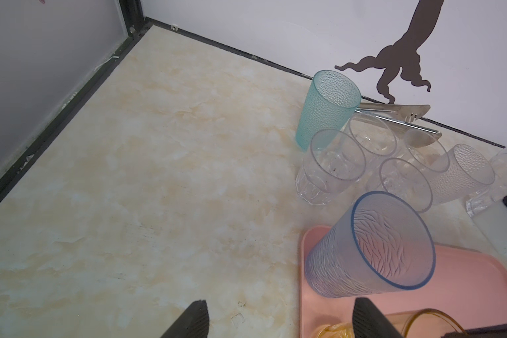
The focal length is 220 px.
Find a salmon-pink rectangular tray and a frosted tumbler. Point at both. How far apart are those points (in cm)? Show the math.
Salmon-pink rectangular tray: at (471, 289), depth ≈ 35.9 cm
Frosted tumbler: at (325, 111), depth ≈ 32.6 cm
Gap in the image plane ≈ 35.4 cm
Depth gap = 35.9 − 32.6 = 3.3 cm
Total distance = √(gap in the image plane² + depth gap²) = √(35.4² + 3.3²) = 35.6 cm
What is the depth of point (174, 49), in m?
0.449
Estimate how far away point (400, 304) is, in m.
0.316
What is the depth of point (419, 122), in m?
0.565
